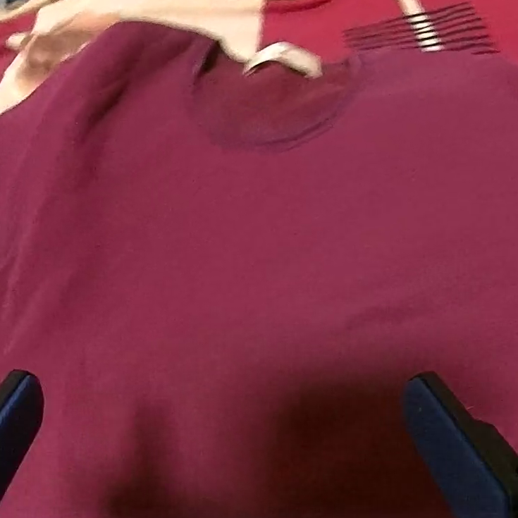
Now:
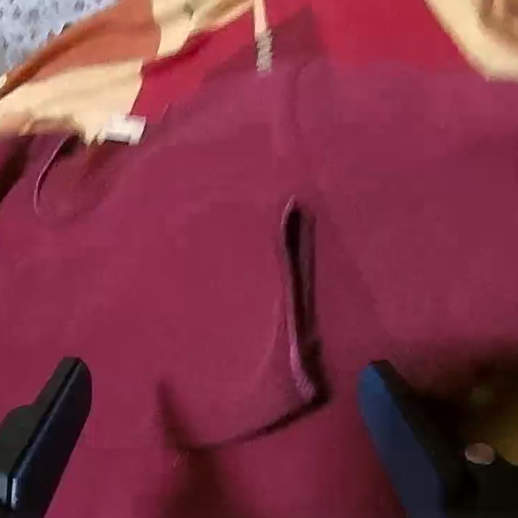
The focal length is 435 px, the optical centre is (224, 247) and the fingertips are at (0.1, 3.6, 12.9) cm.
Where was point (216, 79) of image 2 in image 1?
[366, 39]
